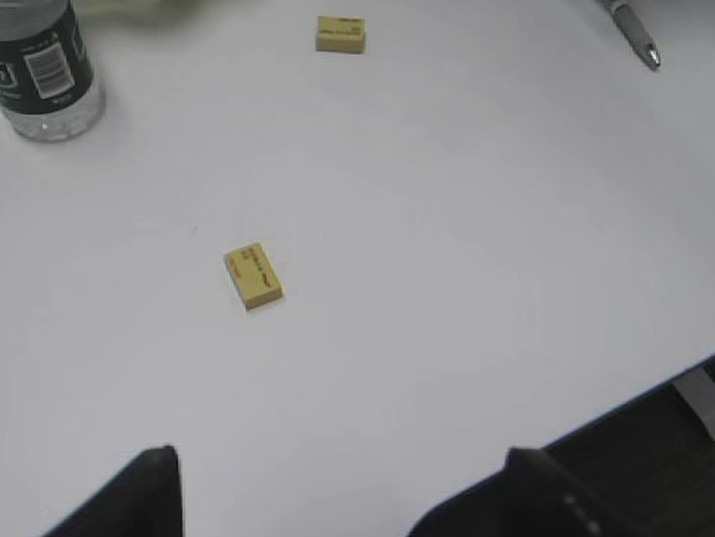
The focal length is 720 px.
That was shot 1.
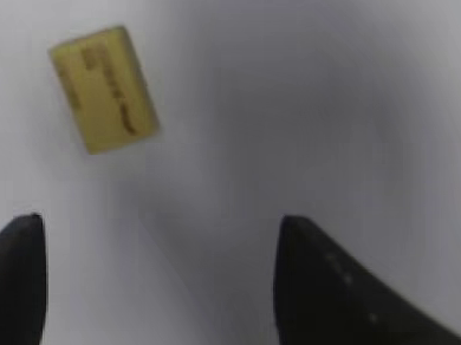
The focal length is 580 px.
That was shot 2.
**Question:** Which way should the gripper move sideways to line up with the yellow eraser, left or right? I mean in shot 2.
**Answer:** left

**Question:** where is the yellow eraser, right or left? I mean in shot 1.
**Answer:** left

